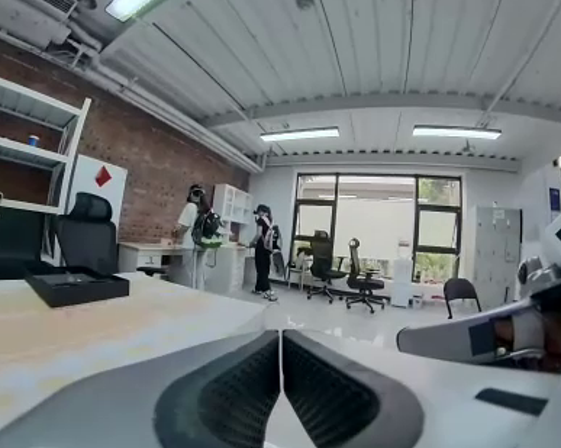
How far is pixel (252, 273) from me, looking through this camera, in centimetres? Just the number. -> 437.4
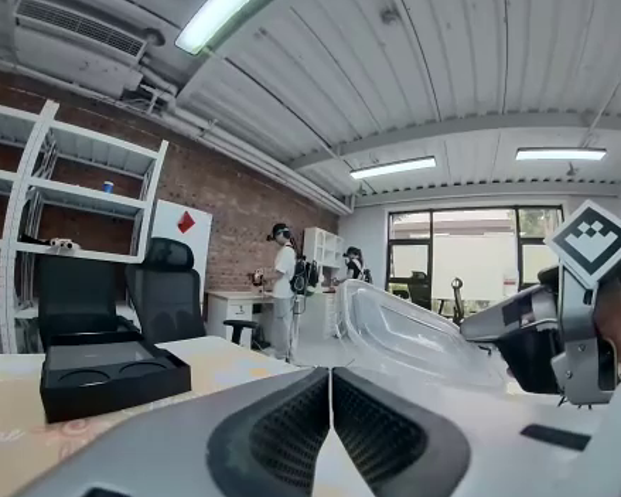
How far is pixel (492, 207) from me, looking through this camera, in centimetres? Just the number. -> 319.8
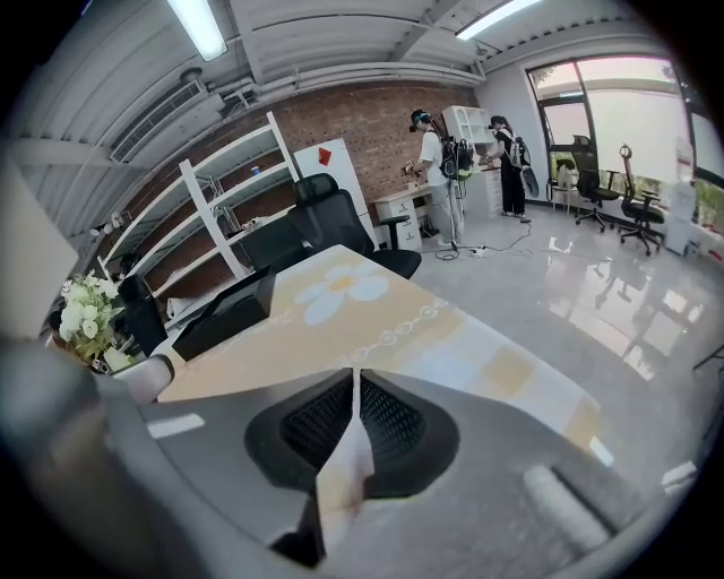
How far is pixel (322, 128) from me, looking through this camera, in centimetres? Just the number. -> 174.3
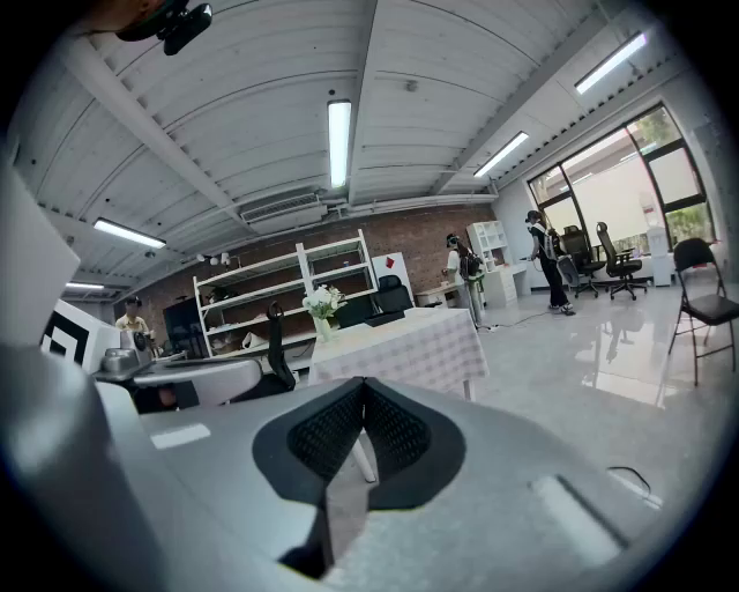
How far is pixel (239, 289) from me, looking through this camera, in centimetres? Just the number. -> 291.5
